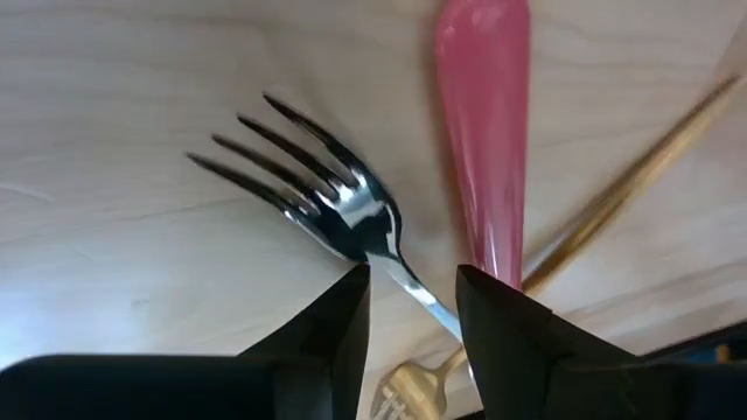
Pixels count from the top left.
Question: Which is farther from the fingertips of the gripper in this image, the polished silver-headed fork near column 346, row 215 or the pink handle near column 483, row 25?
Answer: the pink handle

Question: Right or left — which way should the gripper go to back away from the slim gold handle near column 644, row 170?
Answer: left

Question: With respect to the camera, is the pink handle near column 483, row 25 moved farther or closer when it's brought to the slim gold handle near column 644, row 170?
Answer: farther

Question: Answer down or up: on screen, which way is the slim gold handle near column 644, row 170 from the pink handle near column 483, row 25?
Answer: down

